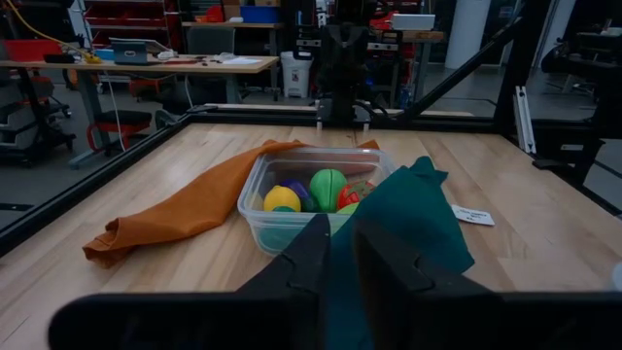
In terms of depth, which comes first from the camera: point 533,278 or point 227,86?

point 533,278

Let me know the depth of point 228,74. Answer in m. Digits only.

2.1

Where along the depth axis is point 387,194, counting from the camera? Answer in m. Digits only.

0.3

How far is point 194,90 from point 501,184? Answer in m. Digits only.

2.7

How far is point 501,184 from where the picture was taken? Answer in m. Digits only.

0.5

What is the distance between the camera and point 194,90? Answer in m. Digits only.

2.7

